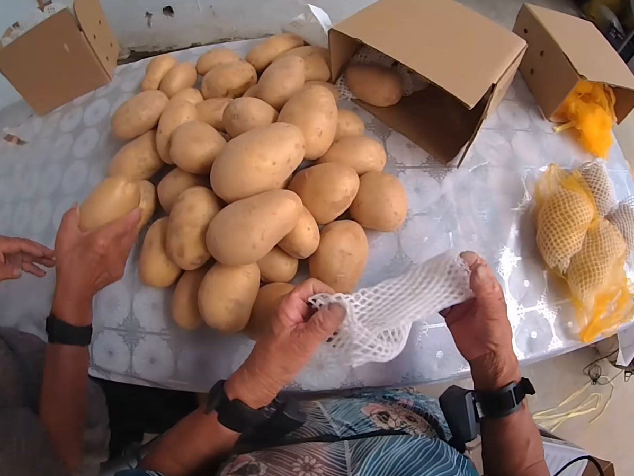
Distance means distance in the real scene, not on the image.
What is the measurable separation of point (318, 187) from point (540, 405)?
1312 mm

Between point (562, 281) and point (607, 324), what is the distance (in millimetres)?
140

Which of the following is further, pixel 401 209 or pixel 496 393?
pixel 401 209

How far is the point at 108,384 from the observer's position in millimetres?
468

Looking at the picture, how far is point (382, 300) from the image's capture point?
320 millimetres

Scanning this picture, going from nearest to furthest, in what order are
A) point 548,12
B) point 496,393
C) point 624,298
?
point 496,393, point 624,298, point 548,12

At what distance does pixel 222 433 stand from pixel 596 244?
0.587m

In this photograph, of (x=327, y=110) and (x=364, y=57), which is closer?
(x=327, y=110)

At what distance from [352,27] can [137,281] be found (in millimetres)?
523

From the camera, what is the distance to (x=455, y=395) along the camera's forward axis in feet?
0.993

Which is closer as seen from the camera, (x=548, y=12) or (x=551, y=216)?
(x=551, y=216)

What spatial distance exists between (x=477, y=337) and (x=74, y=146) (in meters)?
0.814

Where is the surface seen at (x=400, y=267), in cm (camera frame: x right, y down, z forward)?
(12.1, 4.4, 46.3)

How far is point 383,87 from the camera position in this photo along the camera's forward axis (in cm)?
50.6

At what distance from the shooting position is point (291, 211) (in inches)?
14.00

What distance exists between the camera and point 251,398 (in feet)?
0.927

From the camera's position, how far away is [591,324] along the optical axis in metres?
0.379

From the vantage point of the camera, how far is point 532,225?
46.5cm

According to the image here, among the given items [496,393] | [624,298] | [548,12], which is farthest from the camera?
[548,12]

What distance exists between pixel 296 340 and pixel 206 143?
27.8 centimetres

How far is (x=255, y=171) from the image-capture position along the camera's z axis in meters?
0.355

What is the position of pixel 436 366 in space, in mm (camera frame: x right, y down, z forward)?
(164, 181, 408)

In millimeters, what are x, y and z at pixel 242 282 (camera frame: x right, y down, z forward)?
(-86, 52, 368)
